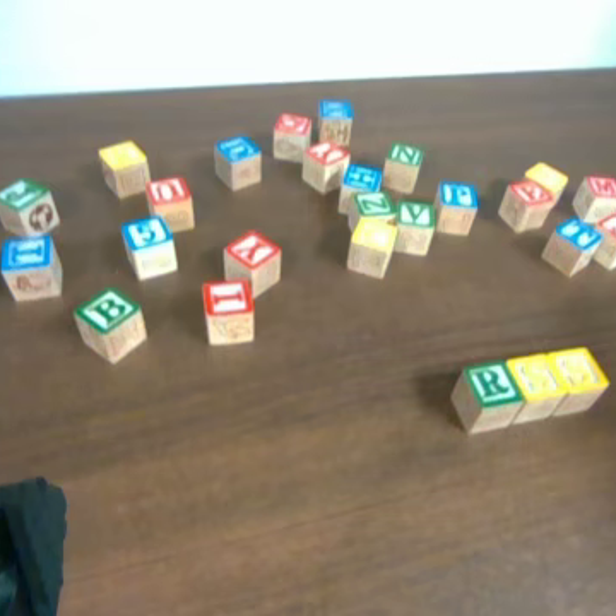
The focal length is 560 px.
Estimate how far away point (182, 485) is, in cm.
31.2
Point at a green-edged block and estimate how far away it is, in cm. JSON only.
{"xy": [106, 310], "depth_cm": 34.9}
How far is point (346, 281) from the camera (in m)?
0.432
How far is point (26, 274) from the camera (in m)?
0.369
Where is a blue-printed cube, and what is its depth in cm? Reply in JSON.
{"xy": [236, 151], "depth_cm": 47.7}
